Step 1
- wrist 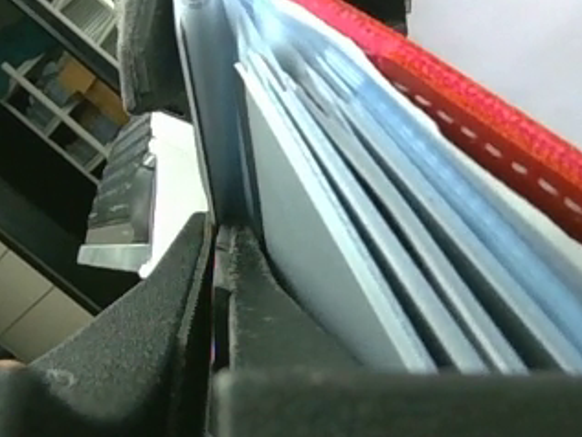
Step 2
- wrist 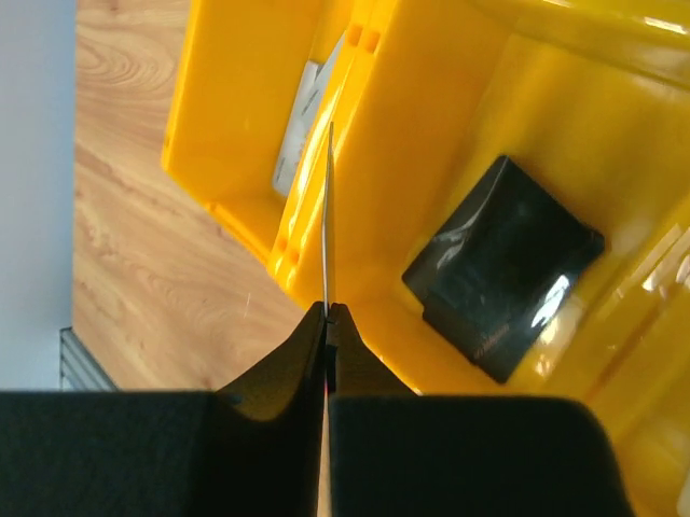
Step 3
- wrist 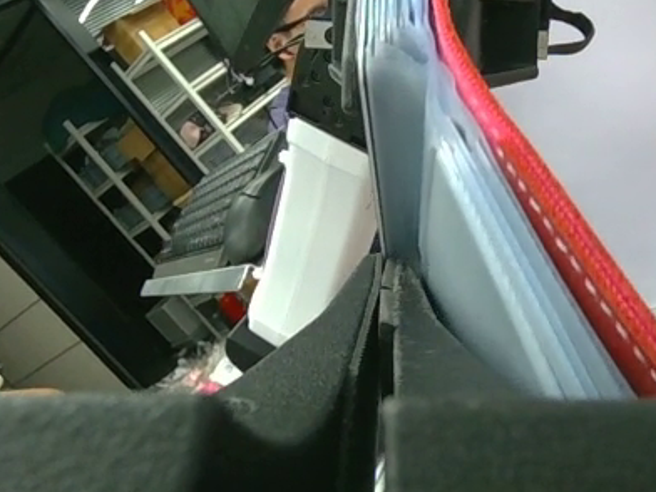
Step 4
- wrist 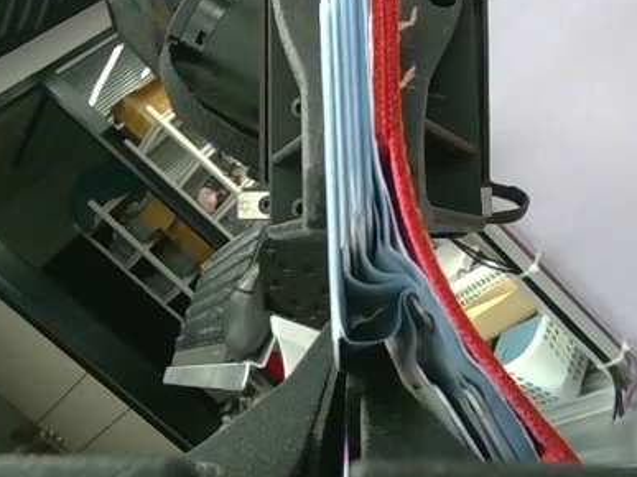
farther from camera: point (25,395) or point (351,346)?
Point (25,395)
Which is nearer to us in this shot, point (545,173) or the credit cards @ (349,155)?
The credit cards @ (349,155)
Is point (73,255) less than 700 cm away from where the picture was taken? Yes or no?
Yes
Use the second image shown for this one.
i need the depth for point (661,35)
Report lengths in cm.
Approximately 12.1 cm
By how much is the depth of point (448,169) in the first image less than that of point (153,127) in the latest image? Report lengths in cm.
433.6 cm
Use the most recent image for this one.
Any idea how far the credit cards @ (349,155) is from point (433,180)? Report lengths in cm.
Approximately 9.8 cm
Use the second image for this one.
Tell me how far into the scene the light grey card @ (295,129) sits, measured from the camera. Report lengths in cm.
Approximately 29.0 cm
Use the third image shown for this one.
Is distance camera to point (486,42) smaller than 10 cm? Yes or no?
No
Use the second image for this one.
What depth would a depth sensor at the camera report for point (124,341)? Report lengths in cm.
Approximately 53.4 cm
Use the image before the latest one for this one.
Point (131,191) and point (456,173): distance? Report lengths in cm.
Approximately 464.5 cm
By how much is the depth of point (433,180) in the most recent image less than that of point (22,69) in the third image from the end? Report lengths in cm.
34.1 cm
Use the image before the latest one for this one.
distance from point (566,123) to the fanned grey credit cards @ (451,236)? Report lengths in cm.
Approximately 60.5 cm
